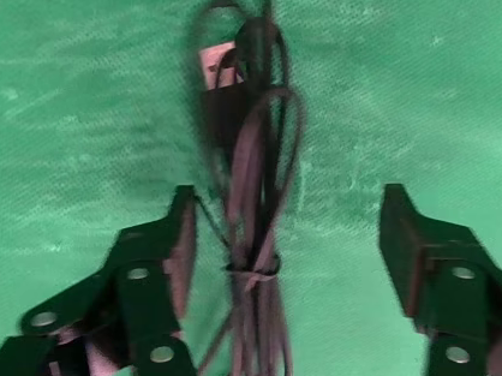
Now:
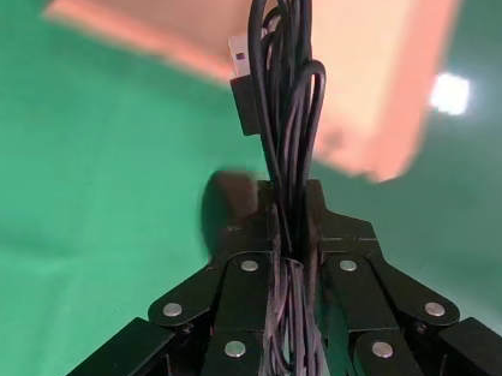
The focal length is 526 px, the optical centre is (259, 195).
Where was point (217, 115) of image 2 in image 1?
out of view
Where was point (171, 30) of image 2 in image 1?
out of view
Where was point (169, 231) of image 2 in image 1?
out of view
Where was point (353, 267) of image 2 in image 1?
on the gripper
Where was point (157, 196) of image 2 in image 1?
out of view
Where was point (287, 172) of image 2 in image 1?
moved
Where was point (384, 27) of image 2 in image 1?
out of view
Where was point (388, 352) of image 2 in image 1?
on the gripper
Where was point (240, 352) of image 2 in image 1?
on the gripper
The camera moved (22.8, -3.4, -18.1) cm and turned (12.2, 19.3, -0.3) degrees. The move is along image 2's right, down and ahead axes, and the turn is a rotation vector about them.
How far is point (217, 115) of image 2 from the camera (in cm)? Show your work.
Match in image 1: out of view, so can't triangulate
Depth by eye ~ 43.9 cm
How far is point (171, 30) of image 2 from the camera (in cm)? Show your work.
Match in image 1: out of view, so can't triangulate
Depth by eye ~ 41.3 cm
